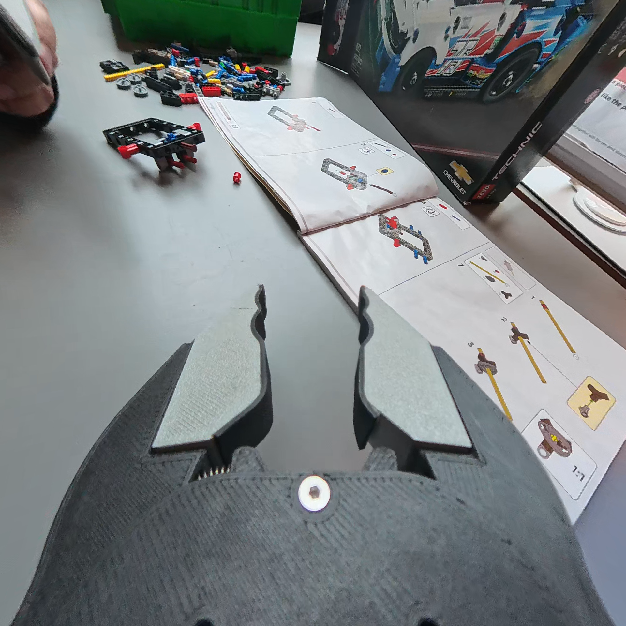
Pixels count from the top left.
Question: hey which is further back, the spot at pixel column 400, row 495 or the spot at pixel column 129, row 102
Answer: spot at pixel column 129, row 102

Question: I'd like to know how much farther the spot at pixel column 43, row 460 is than the spot at pixel column 154, row 450 from where the camera is. Answer in inches.
Answer: 2.6

Question: Depth to the spot at pixel column 611, row 314, please. Answer in inches.
Answer: 10.4

Question: checking depth order, the spot at pixel column 240, row 321 or the spot at pixel column 491, row 289 nearer the camera?
Answer: spot at pixel column 240, row 321

